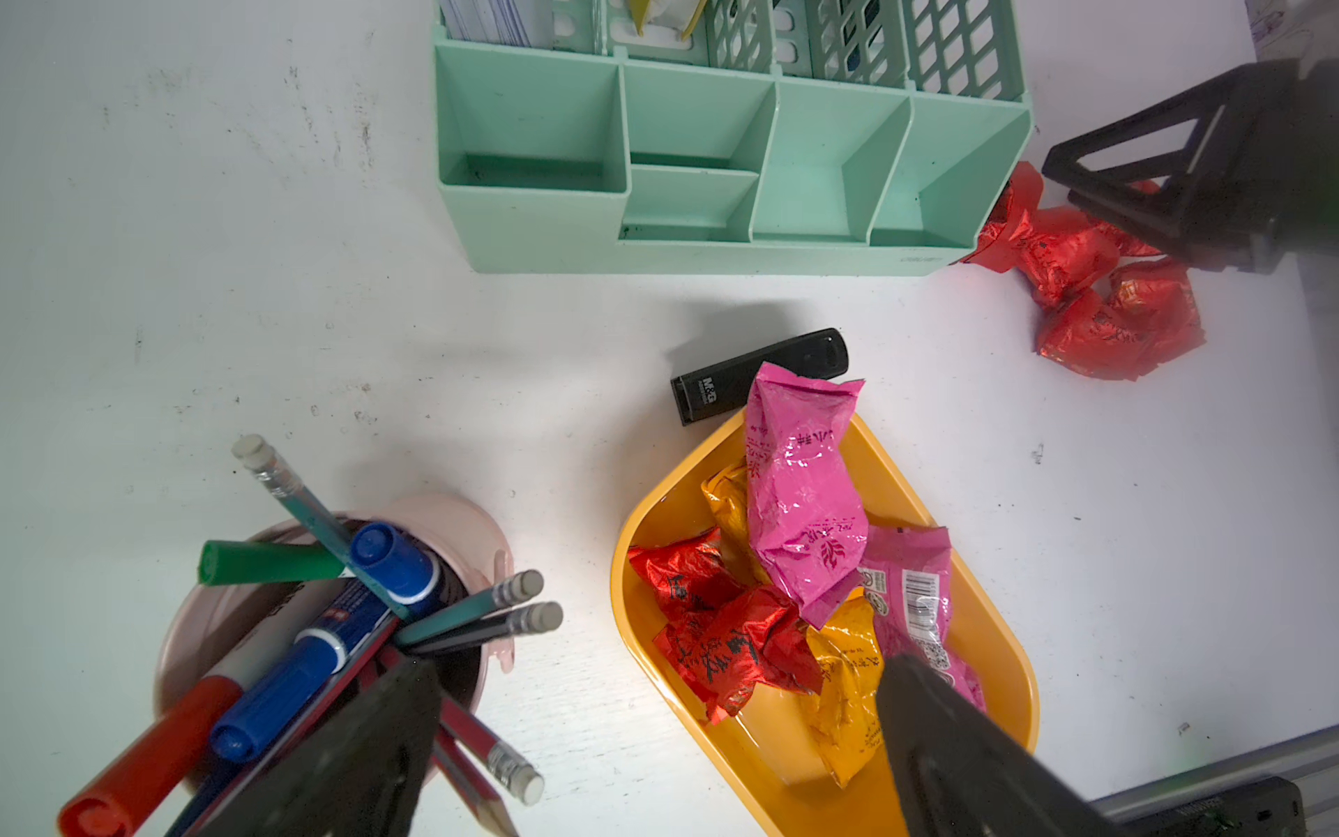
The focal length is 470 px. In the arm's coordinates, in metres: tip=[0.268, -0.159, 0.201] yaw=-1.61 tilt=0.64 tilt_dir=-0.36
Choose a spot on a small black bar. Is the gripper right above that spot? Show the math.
Small black bar: at (723, 388)
Where the gripper would land: (588, 545)
Offset right in the picture ≈ 0.074 m
Offset up in the picture ≈ 0.087 m
Picture right, in the arm's axes = (cos(yaw), sin(yaw)) = (cos(-1.61), sin(-1.61)) = (-0.039, -0.999)
Picture up, in the arm's axes = (-sin(yaw), cos(yaw)) = (0.999, -0.039)
Move = offset right × picture right + offset up × picture up = 0.074 × (-0.039, -0.999) + 0.087 × (0.999, -0.039) = (0.084, -0.077) m
Goal = tip + move = (0.268, -0.159) + (0.084, -0.077) = (0.352, -0.236) m
Distance to move = √(0.084² + (-0.077)²) = 0.114 m
Lined up (within 0.02 m)? 0.114 ≥ 0.02, so no
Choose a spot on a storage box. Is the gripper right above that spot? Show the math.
Storage box: at (761, 753)
Where the gripper would land: (588, 545)
Offset right in the picture ≈ 0.108 m
Offset up in the picture ≈ -0.121 m
Picture right, in the arm's axes = (cos(yaw), sin(yaw)) = (cos(-1.61), sin(-1.61)) = (-0.039, -0.999)
Picture up, in the arm's axes = (-sin(yaw), cos(yaw)) = (0.999, -0.039)
Move = offset right × picture right + offset up × picture up = 0.108 × (-0.039, -0.999) + (-0.121) × (0.999, -0.039) = (-0.125, -0.103) m
Goal = tip + move = (0.268, -0.159) + (-0.125, -0.103) = (0.143, -0.262) m
Distance to move = √((-0.125)² + (-0.103)²) = 0.162 m
Lined up (within 0.02 m)? 0.162 ≥ 0.02, so no
